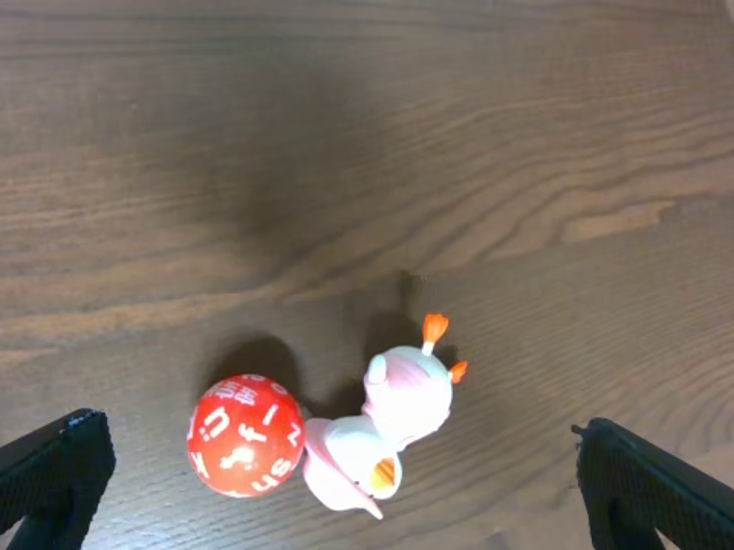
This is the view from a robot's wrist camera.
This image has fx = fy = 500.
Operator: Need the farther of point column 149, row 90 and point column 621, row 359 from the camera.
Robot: Point column 621, row 359
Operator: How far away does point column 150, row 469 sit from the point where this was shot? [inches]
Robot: Around 11.2 inches
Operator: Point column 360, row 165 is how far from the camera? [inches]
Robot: Around 14.3 inches
